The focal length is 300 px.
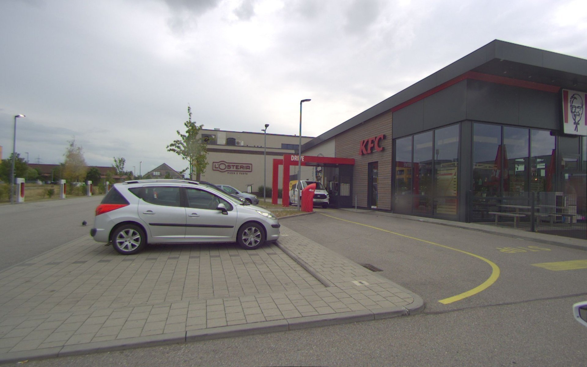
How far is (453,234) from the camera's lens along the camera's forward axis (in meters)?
9.19

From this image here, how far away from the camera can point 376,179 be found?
60.6 feet

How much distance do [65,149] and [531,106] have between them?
235ft

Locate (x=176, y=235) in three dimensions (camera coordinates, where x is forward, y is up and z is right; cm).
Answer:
(647, -104, -257)

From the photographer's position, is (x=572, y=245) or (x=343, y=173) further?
(x=343, y=173)

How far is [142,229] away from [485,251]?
7.56m

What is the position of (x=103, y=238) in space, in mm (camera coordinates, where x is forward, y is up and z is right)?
(6047, -1014, -3864)

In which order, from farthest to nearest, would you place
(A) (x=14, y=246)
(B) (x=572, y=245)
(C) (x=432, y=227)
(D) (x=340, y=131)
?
1. (D) (x=340, y=131)
2. (C) (x=432, y=227)
3. (B) (x=572, y=245)
4. (A) (x=14, y=246)

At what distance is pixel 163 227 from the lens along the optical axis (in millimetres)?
6344

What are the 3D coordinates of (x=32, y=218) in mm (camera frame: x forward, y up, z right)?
(12665, -1320, -11081)

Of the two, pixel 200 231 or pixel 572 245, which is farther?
pixel 572 245

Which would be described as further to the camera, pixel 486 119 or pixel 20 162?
pixel 20 162

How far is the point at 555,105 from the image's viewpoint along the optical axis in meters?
14.0

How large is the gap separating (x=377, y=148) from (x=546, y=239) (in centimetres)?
1056

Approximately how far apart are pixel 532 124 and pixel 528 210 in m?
4.23

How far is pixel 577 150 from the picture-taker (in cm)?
1436

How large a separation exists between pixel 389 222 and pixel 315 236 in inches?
173

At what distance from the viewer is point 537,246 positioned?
763cm

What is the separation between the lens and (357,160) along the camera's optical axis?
68.0 feet

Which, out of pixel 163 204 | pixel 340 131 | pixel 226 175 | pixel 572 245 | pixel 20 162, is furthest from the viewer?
pixel 20 162

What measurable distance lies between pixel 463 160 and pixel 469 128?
128 cm

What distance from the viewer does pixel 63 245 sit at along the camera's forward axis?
6.90 metres

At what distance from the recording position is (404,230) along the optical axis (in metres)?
9.85
